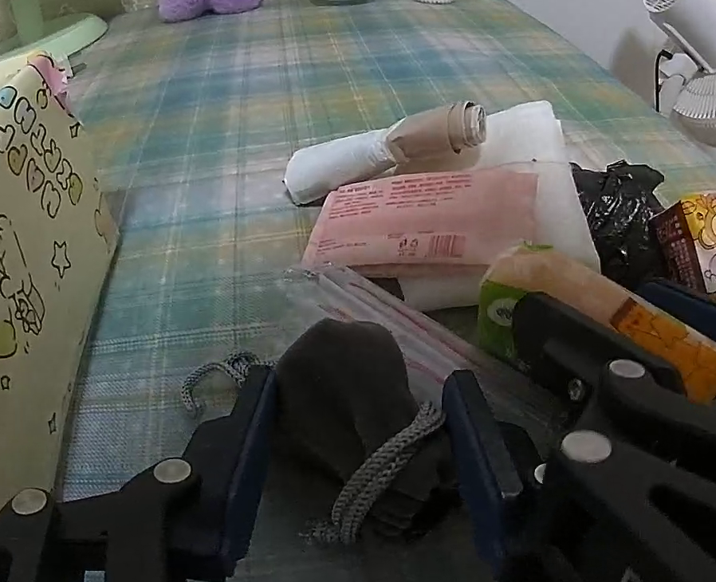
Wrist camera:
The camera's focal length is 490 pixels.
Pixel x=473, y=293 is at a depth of 17.0 centimetres.
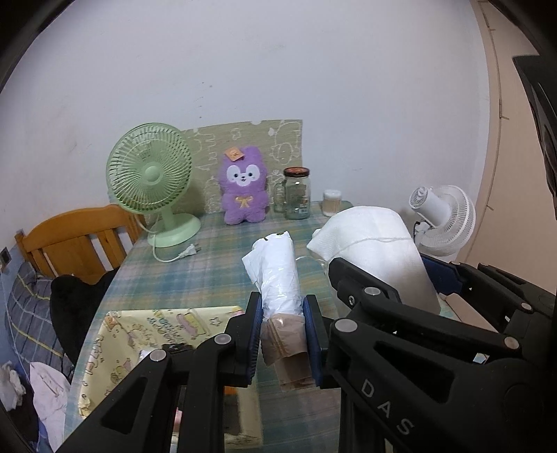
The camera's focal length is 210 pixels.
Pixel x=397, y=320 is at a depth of 6.3 centimetres.
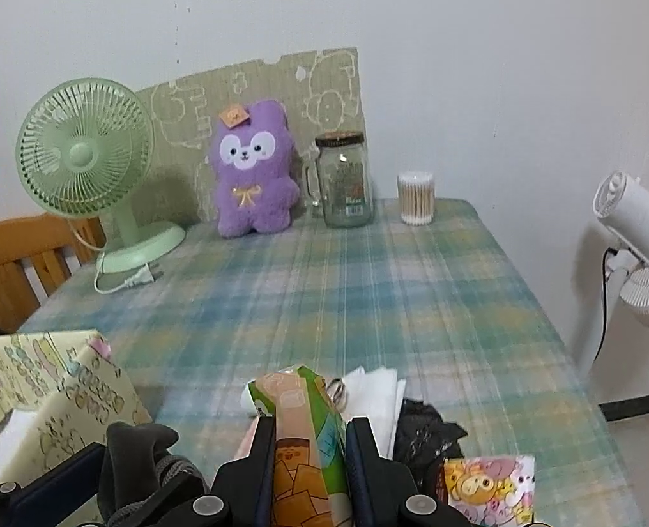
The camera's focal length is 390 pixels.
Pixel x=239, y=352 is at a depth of 36.3 centimetres.
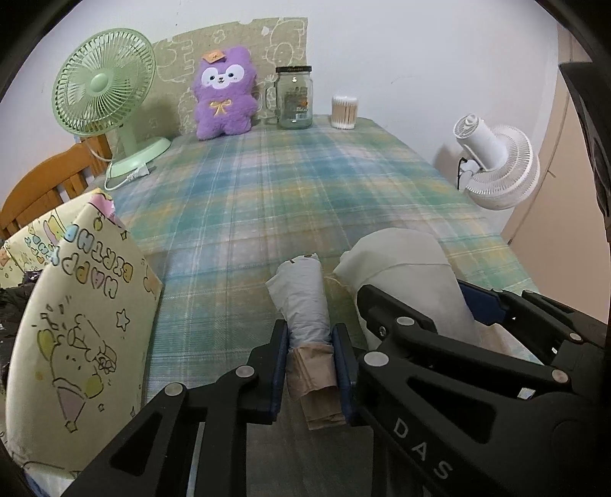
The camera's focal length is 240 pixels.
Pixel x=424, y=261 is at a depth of 12.1 centimetres.
